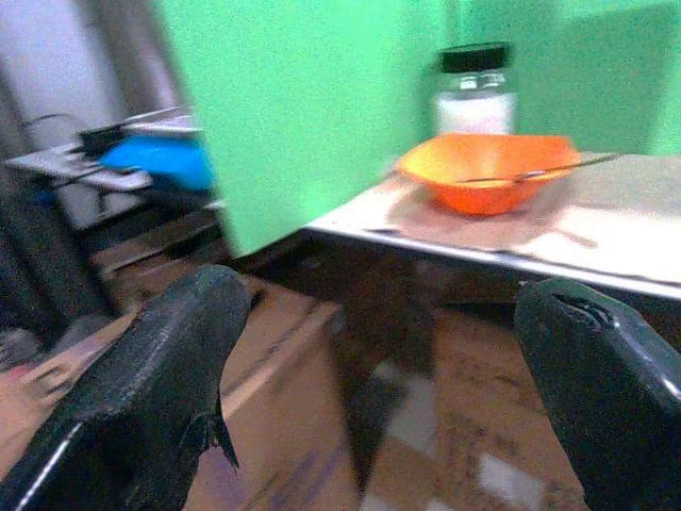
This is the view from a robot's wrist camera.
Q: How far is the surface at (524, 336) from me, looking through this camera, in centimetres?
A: About 9.5 cm.
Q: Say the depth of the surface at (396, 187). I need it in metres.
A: It's 0.574 m away.
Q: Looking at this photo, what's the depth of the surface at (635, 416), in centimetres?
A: Looks like 6.3 cm.
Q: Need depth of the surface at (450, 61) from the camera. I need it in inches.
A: 22.4 in.
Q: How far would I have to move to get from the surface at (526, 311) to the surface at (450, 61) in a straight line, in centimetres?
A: About 55.6 cm, straight-line.
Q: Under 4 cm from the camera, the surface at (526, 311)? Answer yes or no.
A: no
